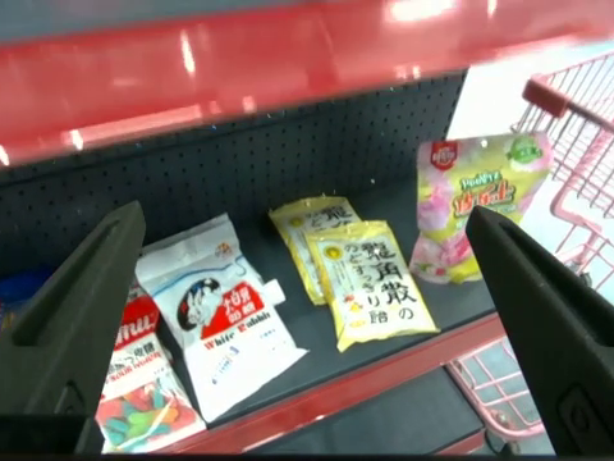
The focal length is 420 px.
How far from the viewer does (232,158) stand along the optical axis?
23.14 inches

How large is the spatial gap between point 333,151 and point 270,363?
0.338 metres

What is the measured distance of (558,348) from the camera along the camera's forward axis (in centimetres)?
8.9

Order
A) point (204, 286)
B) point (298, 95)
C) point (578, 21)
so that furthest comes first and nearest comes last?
point (204, 286)
point (578, 21)
point (298, 95)

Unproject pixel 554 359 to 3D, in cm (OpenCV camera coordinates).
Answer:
(5.1, 2.7, 9.0)

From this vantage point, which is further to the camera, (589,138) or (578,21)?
(589,138)

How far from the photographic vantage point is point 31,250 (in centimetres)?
53.6

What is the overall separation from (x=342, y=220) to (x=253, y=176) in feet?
0.505

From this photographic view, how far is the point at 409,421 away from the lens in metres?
0.863

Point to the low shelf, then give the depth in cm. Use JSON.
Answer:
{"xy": [406, 365], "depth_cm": 54.4}

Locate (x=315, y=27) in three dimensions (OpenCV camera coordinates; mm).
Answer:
(3, -90, 188)

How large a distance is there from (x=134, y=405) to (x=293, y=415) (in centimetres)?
18.1

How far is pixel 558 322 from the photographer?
0.089 meters

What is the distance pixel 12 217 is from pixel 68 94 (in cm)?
44.0

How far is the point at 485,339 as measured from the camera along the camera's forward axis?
59.0 centimetres

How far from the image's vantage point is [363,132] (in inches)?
26.21

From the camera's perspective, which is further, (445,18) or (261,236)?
(261,236)

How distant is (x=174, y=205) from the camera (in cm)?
59.3
